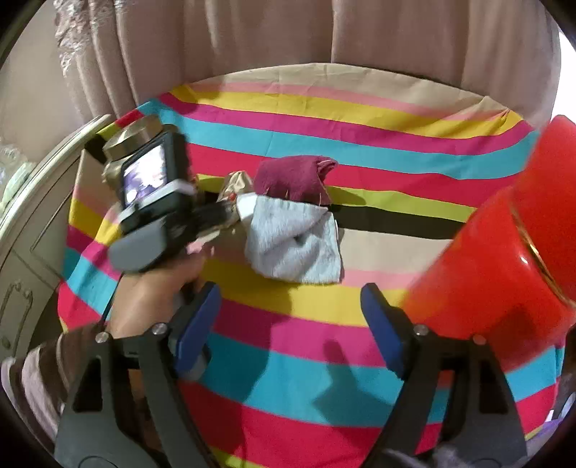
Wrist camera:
[request] Judging by depth only, is the spot at (219, 383) nearer to the viewer than the spot at (446, 313)? (Y/N)
[reply] N
[request] Judging by depth only, is the spot at (248, 85) nearer to the viewer than the spot at (402, 254)? (Y/N)
[reply] N
[request] ok so the spot at (222, 194) and the spot at (368, 127), which one is further away from the camera in this shot
[reply] spot at (368, 127)
[request] What depth does the camera see the spot at (235, 312) at (cm)? Leave out the unit.
[reply] 22.6
